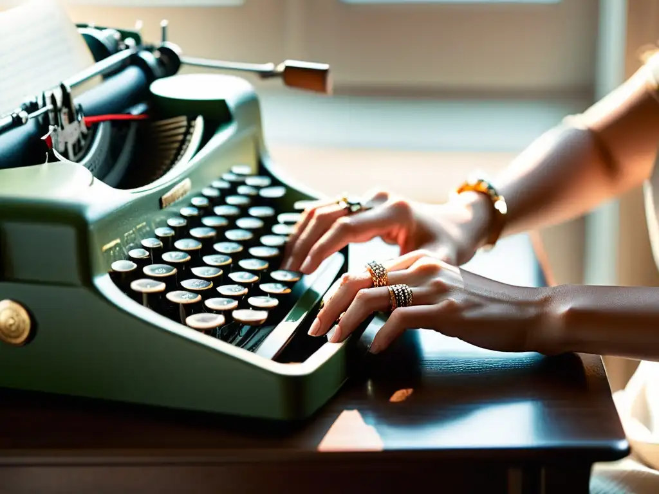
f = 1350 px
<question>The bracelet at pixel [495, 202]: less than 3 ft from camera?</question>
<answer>No</answer>
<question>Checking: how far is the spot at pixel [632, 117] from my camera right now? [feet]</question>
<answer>Roughly 4.4 ft</answer>
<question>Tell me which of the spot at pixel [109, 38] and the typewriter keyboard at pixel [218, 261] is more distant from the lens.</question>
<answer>The spot at pixel [109, 38]</answer>
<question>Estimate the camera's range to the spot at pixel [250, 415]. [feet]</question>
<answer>Roughly 3.2 ft</answer>
